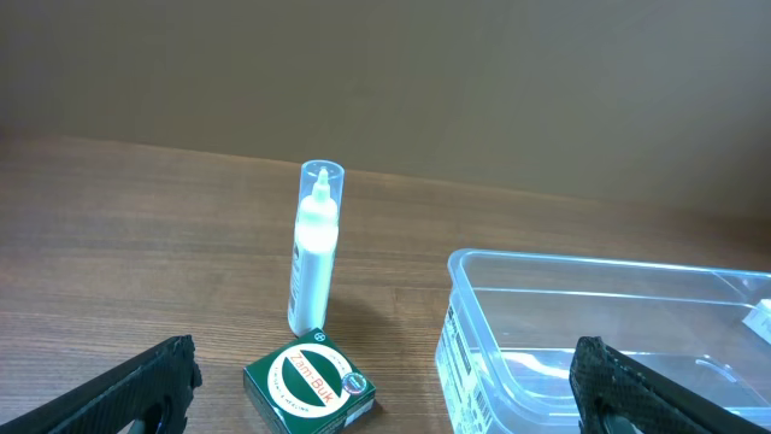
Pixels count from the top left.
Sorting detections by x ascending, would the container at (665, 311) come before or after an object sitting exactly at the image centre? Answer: after
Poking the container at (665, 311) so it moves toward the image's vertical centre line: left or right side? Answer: right
